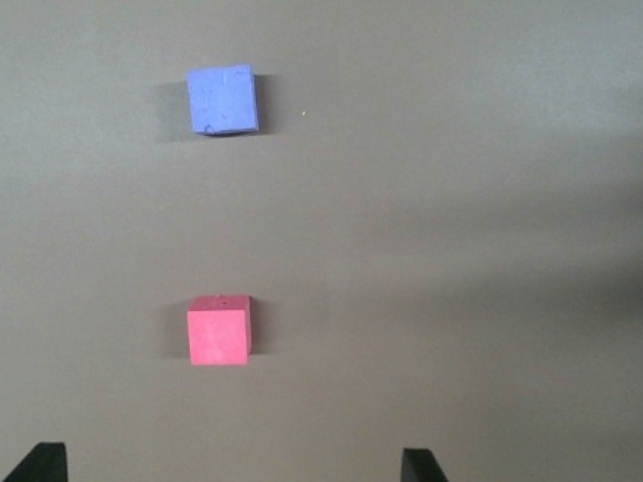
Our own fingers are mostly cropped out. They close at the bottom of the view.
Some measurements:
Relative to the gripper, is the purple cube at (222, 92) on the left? yes
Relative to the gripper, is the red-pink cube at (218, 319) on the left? yes
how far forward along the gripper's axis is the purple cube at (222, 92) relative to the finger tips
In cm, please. 40
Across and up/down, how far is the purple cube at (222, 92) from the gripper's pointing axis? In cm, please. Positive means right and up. -4, 19
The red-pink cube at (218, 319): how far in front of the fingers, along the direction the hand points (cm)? 42
